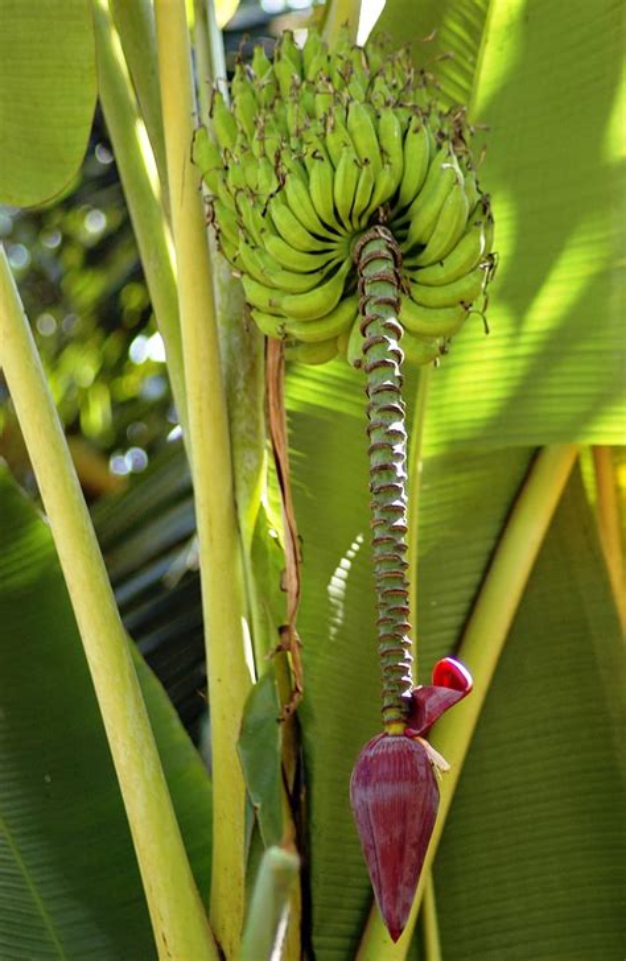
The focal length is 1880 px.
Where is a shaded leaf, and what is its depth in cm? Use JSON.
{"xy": [263, 757], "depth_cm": 216.7}
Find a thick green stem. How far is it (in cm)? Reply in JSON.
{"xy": [208, 482], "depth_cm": 240.4}
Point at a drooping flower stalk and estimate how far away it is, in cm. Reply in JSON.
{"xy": [386, 463], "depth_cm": 190.8}
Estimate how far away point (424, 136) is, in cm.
221.8
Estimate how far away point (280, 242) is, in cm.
221.2
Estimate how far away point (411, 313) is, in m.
2.25
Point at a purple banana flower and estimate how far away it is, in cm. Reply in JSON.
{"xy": [403, 795], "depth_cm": 186.7}
